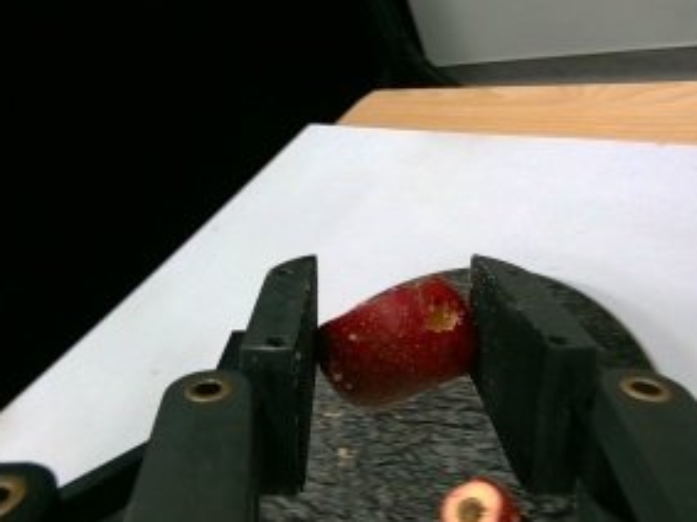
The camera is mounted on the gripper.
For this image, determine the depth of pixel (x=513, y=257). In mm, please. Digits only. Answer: 331
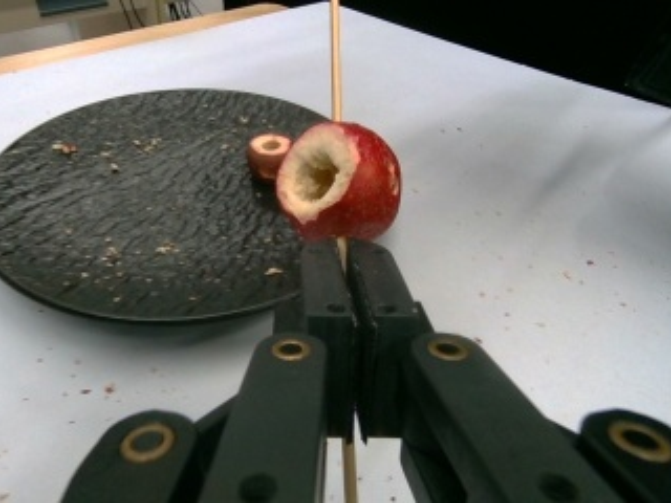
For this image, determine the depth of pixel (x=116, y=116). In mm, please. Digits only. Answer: 280
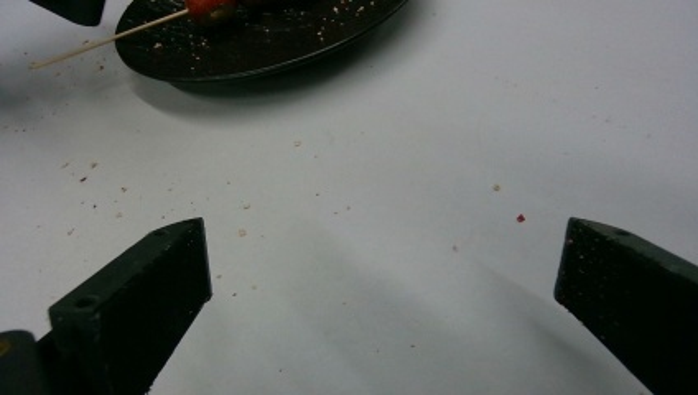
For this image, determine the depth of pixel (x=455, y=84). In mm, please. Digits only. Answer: 176
